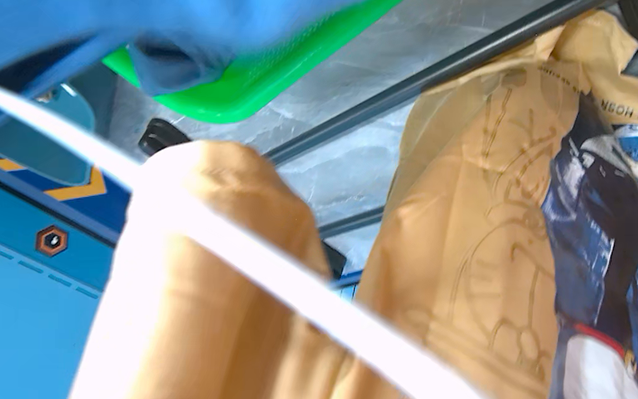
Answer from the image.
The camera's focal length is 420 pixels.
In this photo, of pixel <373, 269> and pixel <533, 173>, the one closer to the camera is pixel <373, 269>.
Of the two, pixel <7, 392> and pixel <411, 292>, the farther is pixel <7, 392>.
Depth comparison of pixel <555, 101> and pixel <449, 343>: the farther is pixel <555, 101>.
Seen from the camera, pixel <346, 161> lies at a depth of 56.5 cm.
